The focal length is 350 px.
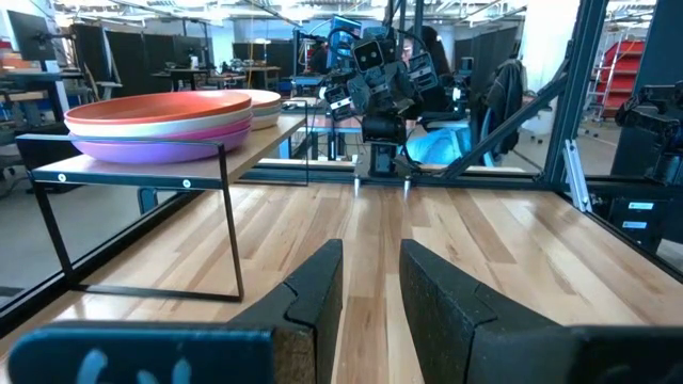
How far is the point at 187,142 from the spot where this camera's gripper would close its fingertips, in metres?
0.285

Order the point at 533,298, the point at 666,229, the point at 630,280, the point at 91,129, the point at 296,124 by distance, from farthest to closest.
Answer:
the point at 666,229 > the point at 296,124 > the point at 630,280 > the point at 533,298 > the point at 91,129

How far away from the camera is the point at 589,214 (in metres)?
0.617

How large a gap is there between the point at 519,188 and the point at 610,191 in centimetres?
16.3

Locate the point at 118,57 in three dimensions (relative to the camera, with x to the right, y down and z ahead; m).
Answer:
(-3.013, -1.853, 4.580)

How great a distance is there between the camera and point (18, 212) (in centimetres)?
274.3

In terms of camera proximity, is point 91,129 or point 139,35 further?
point 139,35

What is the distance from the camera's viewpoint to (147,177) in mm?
327

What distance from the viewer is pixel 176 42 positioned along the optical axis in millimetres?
4649

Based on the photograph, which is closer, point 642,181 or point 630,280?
point 630,280

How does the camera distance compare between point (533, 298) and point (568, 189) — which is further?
point (568, 189)

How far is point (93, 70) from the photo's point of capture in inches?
171.96

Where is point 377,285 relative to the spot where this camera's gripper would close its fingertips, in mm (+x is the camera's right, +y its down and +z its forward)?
(30, 89, 306)

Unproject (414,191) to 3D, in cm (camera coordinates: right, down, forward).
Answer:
(15.0, -0.8, 73.1)

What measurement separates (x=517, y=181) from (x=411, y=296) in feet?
2.460

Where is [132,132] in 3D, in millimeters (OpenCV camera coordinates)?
(-197, -59, 321)

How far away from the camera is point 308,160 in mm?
881

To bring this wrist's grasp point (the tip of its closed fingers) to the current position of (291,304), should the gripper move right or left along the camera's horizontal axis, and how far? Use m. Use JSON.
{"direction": "left", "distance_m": 0.020}

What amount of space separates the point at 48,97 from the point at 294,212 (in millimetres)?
4116

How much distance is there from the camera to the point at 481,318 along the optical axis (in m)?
0.061

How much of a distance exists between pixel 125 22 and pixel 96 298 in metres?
5.408

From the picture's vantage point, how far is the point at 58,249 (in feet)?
1.253

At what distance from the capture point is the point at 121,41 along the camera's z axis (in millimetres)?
4541

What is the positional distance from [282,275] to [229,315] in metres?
0.087

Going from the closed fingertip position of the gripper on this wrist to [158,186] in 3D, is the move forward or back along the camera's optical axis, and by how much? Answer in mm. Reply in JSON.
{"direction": "forward", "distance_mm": 222}

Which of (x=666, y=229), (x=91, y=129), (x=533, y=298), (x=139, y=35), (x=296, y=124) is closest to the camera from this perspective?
(x=91, y=129)

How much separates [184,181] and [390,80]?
36.0cm
